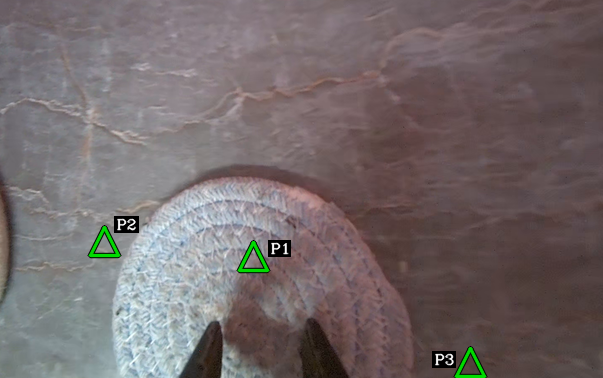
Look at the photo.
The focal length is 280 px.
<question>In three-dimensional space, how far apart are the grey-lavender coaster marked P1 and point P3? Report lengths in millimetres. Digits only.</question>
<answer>77</answer>
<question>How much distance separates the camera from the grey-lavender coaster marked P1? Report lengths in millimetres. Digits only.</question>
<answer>99</answer>
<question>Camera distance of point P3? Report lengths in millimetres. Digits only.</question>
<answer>103</answer>
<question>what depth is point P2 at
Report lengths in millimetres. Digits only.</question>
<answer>110</answer>
